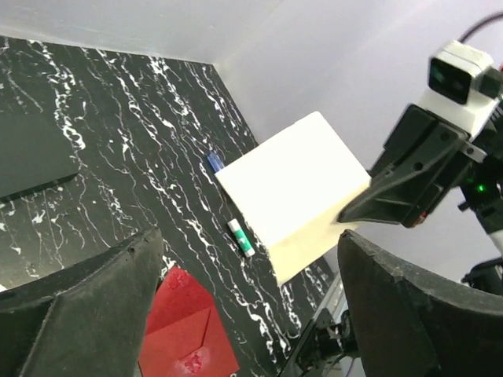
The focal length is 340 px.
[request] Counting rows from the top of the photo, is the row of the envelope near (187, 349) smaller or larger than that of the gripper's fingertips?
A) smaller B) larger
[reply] B
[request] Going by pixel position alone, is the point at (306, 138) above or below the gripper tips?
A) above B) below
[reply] A
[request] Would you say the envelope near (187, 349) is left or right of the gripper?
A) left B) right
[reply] A
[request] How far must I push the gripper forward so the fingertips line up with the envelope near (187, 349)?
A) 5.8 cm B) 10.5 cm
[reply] A
